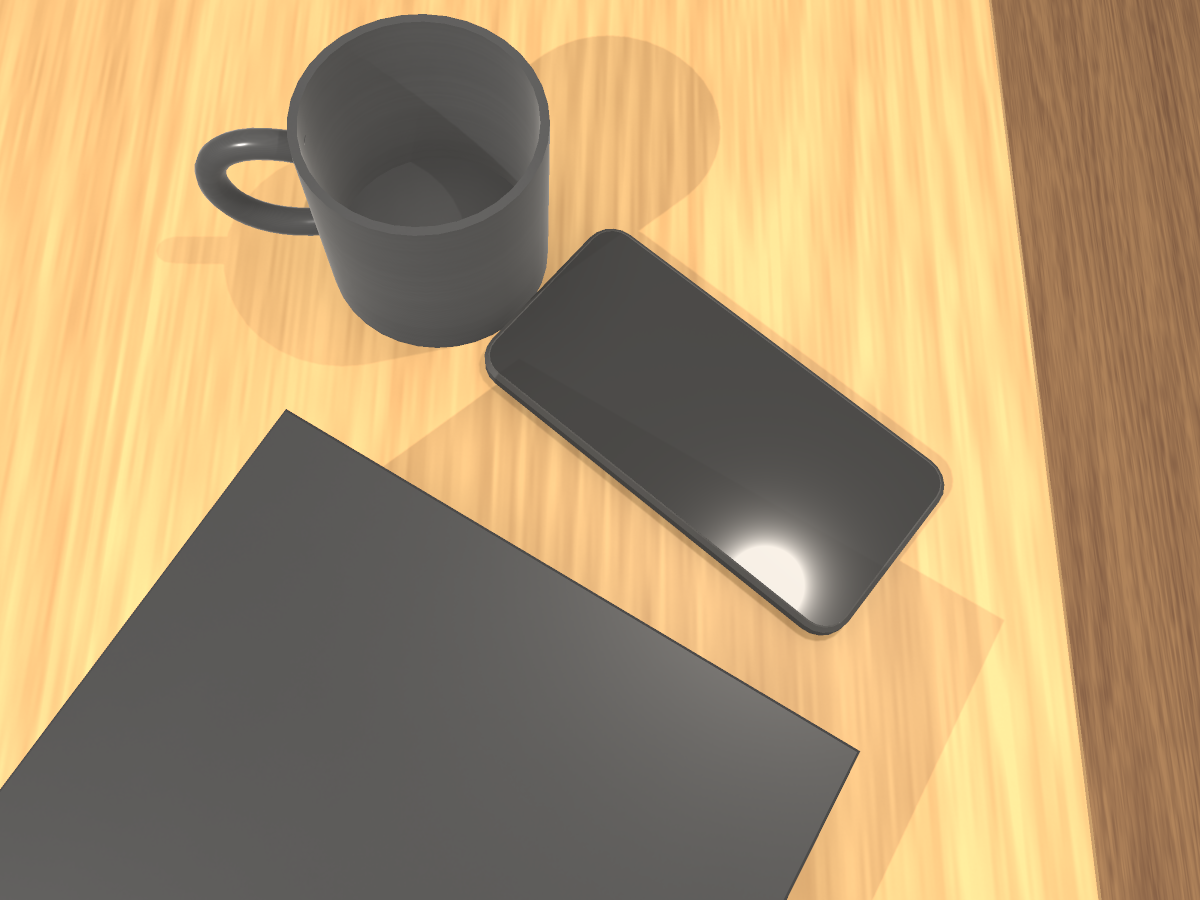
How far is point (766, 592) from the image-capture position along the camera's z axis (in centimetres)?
38.4

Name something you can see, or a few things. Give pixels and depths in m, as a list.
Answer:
- mug (411, 162): 0.436 m

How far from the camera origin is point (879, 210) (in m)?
0.444

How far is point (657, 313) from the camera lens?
1.362 ft

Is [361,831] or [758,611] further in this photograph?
[758,611]

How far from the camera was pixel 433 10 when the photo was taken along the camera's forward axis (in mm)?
465

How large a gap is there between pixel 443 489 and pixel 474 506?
0.013 meters

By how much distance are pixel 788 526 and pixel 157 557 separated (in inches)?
8.43

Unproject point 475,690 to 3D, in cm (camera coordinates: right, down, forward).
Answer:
(-3.2, 6.1, 29.0)

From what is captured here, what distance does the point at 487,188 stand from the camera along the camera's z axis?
1.423ft

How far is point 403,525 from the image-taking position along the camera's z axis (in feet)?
0.996

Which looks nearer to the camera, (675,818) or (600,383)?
(675,818)

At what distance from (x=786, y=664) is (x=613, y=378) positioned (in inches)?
4.55

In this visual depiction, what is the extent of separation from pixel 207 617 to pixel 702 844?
5.42 inches

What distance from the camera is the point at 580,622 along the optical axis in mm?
298

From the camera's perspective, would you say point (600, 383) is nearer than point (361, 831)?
No

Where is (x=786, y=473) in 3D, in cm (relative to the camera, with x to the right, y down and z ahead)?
(6.5, 0.8, 39.7)

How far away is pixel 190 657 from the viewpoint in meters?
0.289
